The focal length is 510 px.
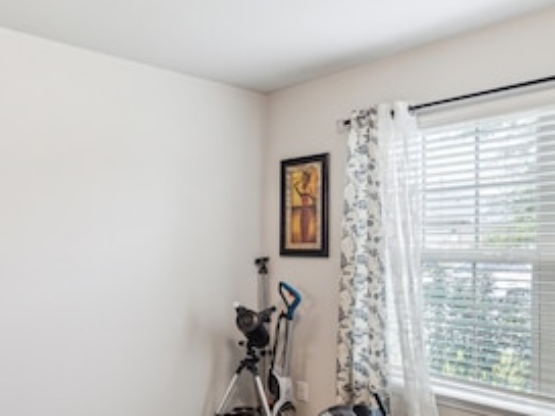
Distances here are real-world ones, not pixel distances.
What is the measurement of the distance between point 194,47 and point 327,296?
5.71ft

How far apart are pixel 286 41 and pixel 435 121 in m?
0.91

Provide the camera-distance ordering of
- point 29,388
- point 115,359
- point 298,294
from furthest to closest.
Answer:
1. point 298,294
2. point 115,359
3. point 29,388

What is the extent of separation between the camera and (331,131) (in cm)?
355

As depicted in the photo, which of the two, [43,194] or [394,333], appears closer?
[43,194]

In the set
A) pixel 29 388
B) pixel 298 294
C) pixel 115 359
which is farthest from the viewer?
pixel 298 294

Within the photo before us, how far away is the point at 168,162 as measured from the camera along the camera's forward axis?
3.20 m

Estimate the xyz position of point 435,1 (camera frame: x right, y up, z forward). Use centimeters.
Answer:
(64, 91, 267)

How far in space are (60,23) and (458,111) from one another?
2103 mm

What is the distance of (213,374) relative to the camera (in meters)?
3.38

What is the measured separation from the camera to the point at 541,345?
2.83 meters

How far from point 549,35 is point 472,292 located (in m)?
1.25

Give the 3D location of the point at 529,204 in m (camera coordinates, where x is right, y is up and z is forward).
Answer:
(1.12, -0.01, 2.89)

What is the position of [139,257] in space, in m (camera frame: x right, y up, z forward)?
(-0.84, -0.30, 2.99)

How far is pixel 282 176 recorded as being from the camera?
3784 millimetres

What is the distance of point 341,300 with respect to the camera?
3259 mm

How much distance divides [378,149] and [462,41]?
65 cm

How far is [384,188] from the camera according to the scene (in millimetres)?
3150

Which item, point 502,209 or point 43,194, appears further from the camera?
point 502,209

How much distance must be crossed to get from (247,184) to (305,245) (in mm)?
591

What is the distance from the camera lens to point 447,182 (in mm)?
3135

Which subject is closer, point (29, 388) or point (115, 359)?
point (29, 388)

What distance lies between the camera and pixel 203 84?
3464 mm
